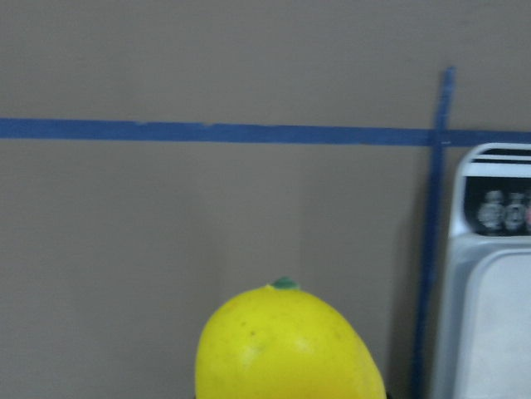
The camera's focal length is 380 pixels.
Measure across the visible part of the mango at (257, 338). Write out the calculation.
Real size ≈ 5.6 cm
Opposite edges: (200, 338), (360, 338)
Size in pixels = 360 − 200 = 160 px
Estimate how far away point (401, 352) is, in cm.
26.0
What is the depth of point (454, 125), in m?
0.24
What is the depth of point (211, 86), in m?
0.21
